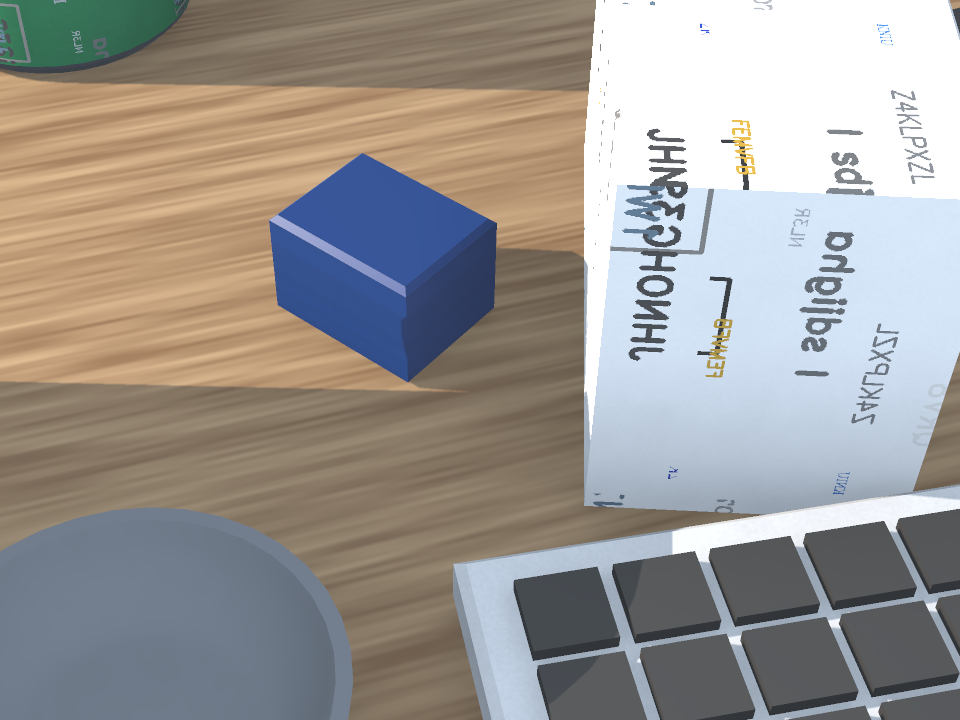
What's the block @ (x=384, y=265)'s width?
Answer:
50 millimeters
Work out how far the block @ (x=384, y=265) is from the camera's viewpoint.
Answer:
The depth is 332 millimeters.
